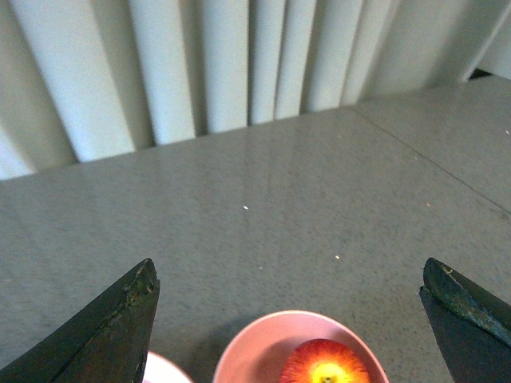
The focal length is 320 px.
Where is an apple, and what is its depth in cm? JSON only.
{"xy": [325, 365], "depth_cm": 23.7}
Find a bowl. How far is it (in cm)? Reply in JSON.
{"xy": [255, 352], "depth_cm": 26.9}
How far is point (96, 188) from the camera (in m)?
0.470
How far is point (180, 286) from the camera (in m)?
0.353
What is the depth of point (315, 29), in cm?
57.8
